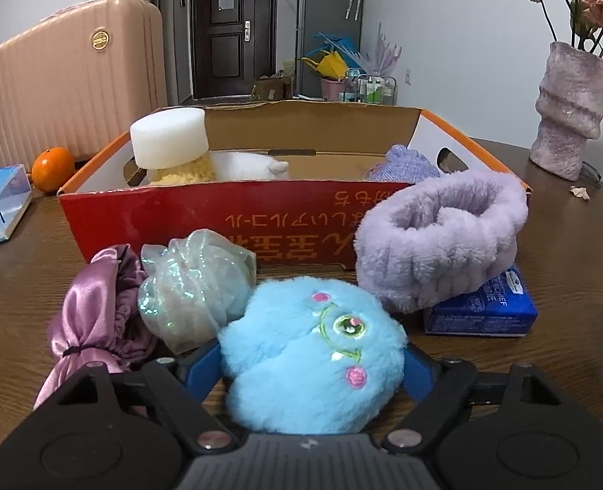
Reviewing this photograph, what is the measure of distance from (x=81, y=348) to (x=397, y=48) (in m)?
2.096

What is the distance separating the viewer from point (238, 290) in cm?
15.1

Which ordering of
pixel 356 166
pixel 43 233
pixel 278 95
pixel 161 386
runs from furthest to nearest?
pixel 278 95 → pixel 356 166 → pixel 43 233 → pixel 161 386

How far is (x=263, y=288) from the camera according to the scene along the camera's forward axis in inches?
6.15

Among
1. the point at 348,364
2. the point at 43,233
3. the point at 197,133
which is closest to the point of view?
the point at 348,364

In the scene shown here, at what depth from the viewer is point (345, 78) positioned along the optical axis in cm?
192.0

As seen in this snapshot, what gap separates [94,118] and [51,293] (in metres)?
0.269

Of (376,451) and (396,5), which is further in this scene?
(396,5)

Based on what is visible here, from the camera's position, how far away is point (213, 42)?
145.53 inches

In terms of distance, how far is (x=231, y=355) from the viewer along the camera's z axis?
0.127 m

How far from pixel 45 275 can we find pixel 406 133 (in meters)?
0.417

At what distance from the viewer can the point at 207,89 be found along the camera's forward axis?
4.109 meters

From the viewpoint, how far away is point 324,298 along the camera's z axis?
0.459 feet

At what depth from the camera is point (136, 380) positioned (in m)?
0.085

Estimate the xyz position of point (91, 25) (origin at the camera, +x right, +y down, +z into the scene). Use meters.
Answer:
(-0.260, -0.275, 0.271)

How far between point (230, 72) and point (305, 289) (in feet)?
15.246

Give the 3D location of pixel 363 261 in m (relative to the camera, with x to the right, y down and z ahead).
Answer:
(0.029, 0.007, 0.151)

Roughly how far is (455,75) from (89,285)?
4.639ft

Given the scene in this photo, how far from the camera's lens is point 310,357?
0.392 feet

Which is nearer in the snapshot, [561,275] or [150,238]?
[150,238]

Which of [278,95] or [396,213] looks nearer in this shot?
[396,213]

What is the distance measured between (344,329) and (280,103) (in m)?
0.304

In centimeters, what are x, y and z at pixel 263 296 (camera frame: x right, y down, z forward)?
(-1.8, 2.4, 15.1)
